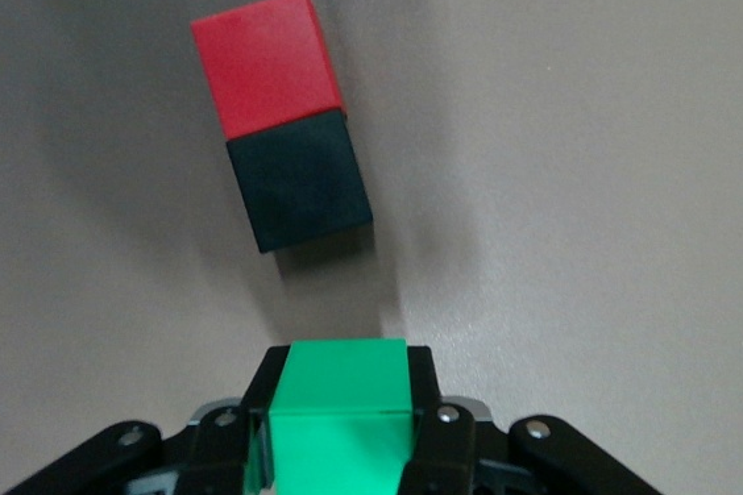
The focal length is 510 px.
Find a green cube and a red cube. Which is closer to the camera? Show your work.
Green cube: pixel (340, 417), depth ≈ 11.6 cm
Red cube: pixel (268, 58), depth ≈ 14.1 cm
Depths: 11.6 < 14.1
Closer: green cube
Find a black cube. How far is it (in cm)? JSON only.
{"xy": [299, 182], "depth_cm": 14.4}
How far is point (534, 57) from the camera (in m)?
0.180
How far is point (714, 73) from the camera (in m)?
0.183
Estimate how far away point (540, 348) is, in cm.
18.7
